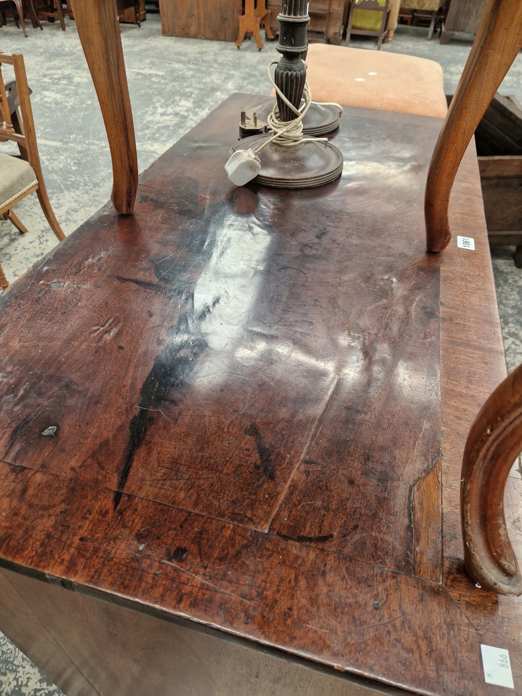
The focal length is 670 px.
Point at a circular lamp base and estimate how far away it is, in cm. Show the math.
Location: (294, 163)
Opposite edges: (230, 153), (342, 170)
Apparent size = √((342 − 230)² + (170 − 153)²) = 113 px
Actual size ≈ 19.3 cm
Distance = focal length × actual size ÷ apparent size = 670 × 19.3 ÷ 113 = 114.4 cm
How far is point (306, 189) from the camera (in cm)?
112.9
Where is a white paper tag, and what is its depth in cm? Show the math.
Location: (497, 667)
Opposite edges: (487, 645), (508, 688)
Apparent size = √((508 − 487)² + (688 − 645)²) = 48 px
Actual size ≈ 4.5 cm
Distance = focal length × actual size ÷ apparent size = 670 × 4.5 ÷ 48 = 62.8 cm
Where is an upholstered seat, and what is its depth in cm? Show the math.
Location: (376, 80)
Opposite edges: (309, 68), (443, 92)
Apparent size = √((443 − 309)² + (92 − 68)²) = 136 px
Actual size ≈ 38.0 cm
Distance = focal length × actual size ÷ apparent size = 670 × 38.0 ÷ 136 = 187.2 cm
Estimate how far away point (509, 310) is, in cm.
179.2
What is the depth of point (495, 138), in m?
1.957
